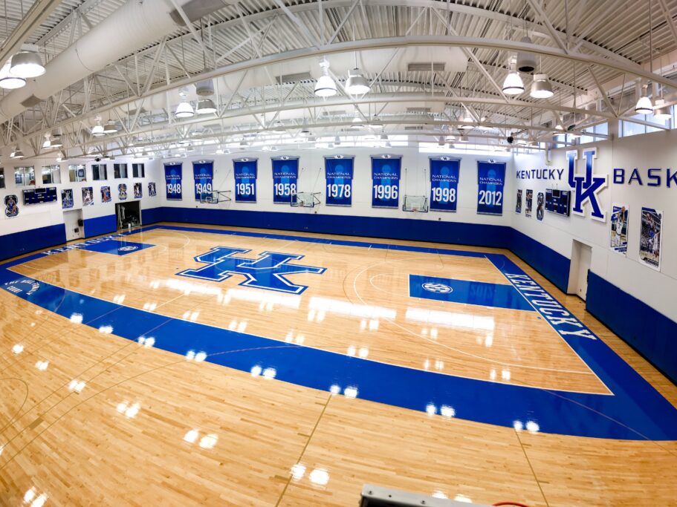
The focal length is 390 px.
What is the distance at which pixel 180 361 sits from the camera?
361 inches

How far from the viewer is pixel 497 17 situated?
6947 millimetres

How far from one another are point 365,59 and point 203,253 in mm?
14500

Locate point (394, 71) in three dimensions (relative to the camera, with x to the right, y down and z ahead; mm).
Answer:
(1673, -5383, 11445)

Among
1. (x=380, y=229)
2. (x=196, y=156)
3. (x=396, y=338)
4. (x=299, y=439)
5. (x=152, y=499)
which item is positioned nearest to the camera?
(x=152, y=499)

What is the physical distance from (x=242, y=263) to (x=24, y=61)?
1346cm

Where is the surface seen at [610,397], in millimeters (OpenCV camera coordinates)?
(5543, 2937, 7822)

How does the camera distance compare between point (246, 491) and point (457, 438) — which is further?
point (457, 438)

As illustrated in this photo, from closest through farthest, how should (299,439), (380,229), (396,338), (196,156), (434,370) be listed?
1. (299,439)
2. (434,370)
3. (396,338)
4. (380,229)
5. (196,156)

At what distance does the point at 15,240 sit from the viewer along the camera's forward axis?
66.5ft

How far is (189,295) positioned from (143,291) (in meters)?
1.91

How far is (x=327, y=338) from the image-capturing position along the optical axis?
34.3 feet

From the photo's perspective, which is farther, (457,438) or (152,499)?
(457,438)

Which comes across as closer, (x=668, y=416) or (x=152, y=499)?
(x=152, y=499)

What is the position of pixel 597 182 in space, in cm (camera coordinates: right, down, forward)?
(823, -226, 1218)

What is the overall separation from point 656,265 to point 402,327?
21.0 ft

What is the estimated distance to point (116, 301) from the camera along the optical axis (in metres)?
13.4

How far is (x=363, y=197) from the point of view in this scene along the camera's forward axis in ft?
81.0

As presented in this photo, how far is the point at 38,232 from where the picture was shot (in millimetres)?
21430

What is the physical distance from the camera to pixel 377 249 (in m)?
21.7

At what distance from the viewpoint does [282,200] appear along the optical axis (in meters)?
26.8

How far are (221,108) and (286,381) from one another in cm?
972

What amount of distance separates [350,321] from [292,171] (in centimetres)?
1676
